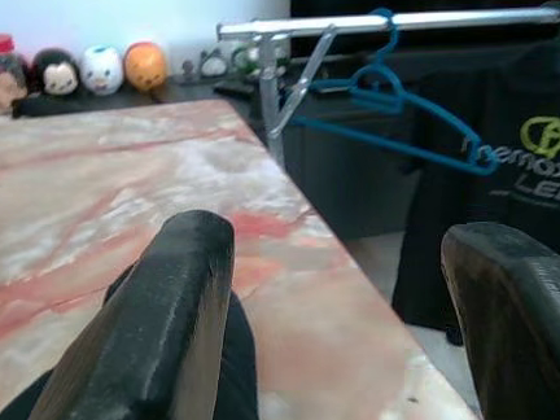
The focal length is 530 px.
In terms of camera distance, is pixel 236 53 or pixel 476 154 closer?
pixel 476 154

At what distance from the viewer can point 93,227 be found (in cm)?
44.8

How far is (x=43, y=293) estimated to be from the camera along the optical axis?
37.1cm

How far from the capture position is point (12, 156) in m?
0.586

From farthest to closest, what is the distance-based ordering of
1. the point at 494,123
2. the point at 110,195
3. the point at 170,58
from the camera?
the point at 170,58
the point at 494,123
the point at 110,195

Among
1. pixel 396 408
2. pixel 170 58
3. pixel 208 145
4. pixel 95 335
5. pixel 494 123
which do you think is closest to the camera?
pixel 95 335

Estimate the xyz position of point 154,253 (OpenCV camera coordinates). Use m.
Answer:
(-0.019, 0.007, 0.081)

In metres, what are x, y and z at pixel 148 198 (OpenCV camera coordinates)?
(-0.119, -0.010, 0.489)

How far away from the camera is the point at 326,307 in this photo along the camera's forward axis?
34.8cm

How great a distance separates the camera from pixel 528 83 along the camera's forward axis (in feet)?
2.603

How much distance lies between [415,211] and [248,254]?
65.9 cm

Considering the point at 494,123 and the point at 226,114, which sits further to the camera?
the point at 494,123

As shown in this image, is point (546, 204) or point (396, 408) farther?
point (546, 204)

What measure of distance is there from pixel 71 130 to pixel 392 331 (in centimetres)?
49.1

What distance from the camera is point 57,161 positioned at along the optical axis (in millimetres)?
571

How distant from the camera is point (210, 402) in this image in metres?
0.080

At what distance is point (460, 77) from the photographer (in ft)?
2.786

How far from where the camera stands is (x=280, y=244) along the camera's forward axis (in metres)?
0.417

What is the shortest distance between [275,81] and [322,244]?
352 millimetres

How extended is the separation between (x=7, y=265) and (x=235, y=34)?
404mm

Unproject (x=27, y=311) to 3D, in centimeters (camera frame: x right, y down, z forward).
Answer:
(-16.4, 6.6, 35.5)

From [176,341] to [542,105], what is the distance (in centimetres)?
86.1

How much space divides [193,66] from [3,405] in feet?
3.861
